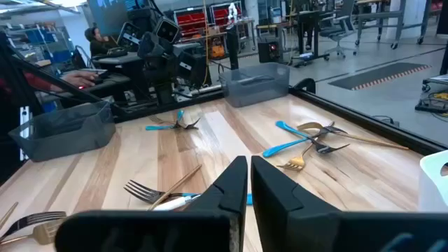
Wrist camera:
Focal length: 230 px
Input: The distance from the gripper fingertips to the gold fork at (296, 164) is what? Measure in cm. Digits only.
Output: 28.2
Input: Q: how far are the fingertips from the gold utensil at (190, 174)? Measure in cm. Digits only.
Output: 29.8
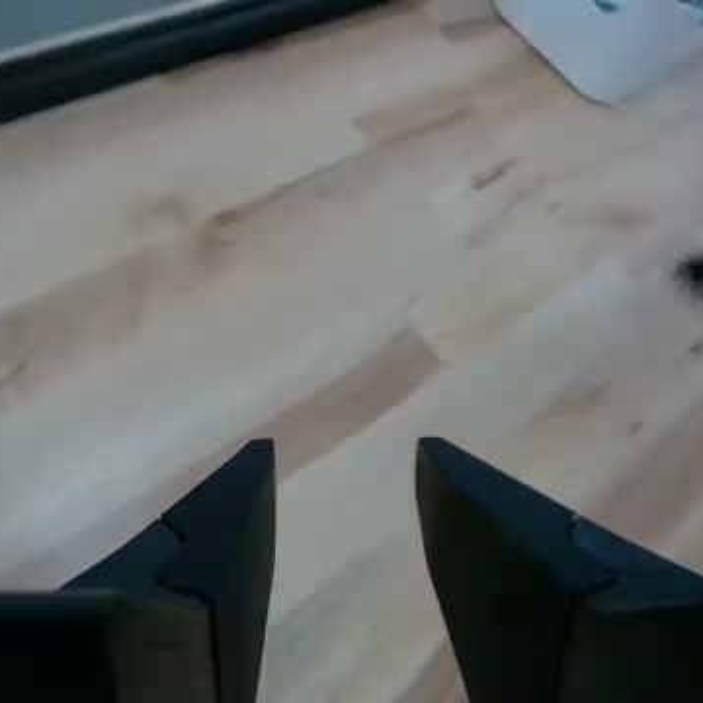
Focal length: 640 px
Input: The distance from the gripper fingertips to the white bin at (616, 41) is what? Measure in cm. Digits only.
Output: 41.9
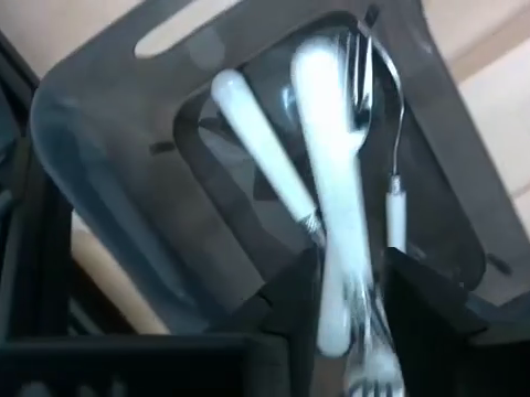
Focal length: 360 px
Input: The distance from the gripper fingertips to the white handle at (231, 92) is what? Measure in cm. Digits only.
Output: 11.7
